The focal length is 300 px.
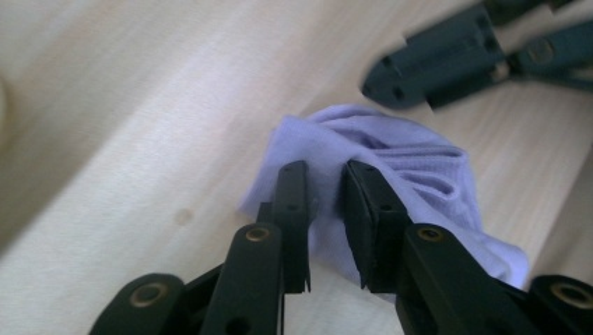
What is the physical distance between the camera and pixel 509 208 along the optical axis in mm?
155

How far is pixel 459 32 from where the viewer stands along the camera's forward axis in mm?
86

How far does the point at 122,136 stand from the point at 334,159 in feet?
0.25

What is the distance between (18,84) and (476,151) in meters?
0.19

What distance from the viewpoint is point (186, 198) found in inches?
4.47

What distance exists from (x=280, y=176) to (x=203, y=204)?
44mm

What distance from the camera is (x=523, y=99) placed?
164mm

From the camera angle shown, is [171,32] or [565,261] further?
[565,261]

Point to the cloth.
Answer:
[390, 173]

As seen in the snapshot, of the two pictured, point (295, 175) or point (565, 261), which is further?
point (565, 261)

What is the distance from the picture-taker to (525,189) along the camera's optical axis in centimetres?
15.9

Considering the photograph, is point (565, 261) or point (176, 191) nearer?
point (176, 191)

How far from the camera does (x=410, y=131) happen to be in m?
0.10

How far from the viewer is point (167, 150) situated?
113mm

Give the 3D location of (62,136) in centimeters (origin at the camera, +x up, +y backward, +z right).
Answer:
(1.1, -10.4, -8.1)

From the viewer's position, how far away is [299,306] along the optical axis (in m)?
0.12

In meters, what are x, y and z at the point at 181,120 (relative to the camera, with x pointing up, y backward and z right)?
(0.018, -0.115, -0.044)

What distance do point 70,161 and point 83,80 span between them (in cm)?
2.9
